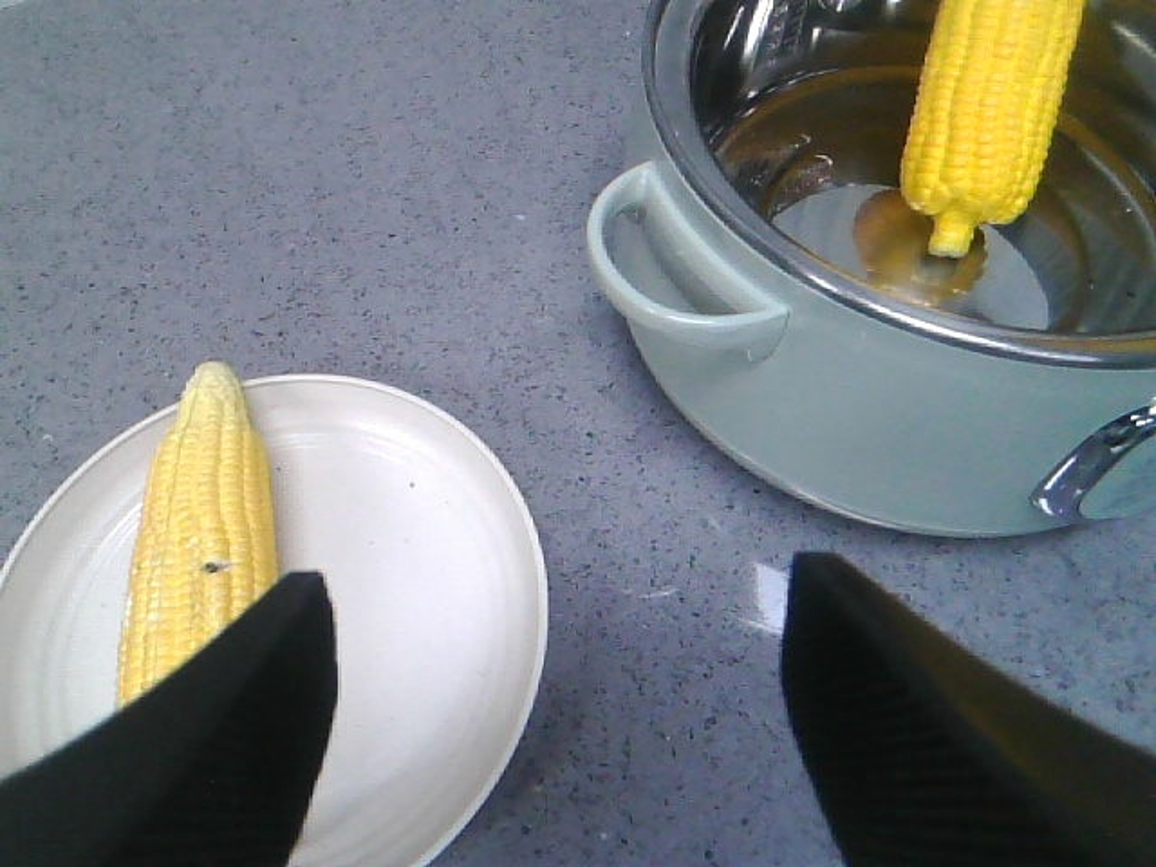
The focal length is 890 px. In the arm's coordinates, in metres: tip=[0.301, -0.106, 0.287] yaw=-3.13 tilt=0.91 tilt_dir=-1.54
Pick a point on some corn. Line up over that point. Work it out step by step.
Corn: pixel (994, 80)
Going straight down, the gripper lands at: (554, 809)
Gap right in the picture: about 0.145 m
Gap up in the picture: about 0.208 m
Picture right, in the arm's axes = (cos(yaw), sin(yaw)) = (cos(-3.13), sin(-3.13)) = (-1.000, -0.012)
Picture up, in the arm's axes = (-sin(yaw), cos(yaw)) = (0.012, -1.000)
Move = gap right * picture right + gap up * picture up = 0.145 * (-1.000, -0.012) + 0.208 * (0.012, -1.000) = (-0.143, -0.210) m
Goal = tip + move = (0.301, -0.106) + (-0.143, -0.210) = (0.158, -0.316) m
Distance to move = sqrt((-0.143)^2 + (-0.210)^2) = 0.254 m
Already lined up (within 0.02 m)? 0.254 >= 0.02, so no
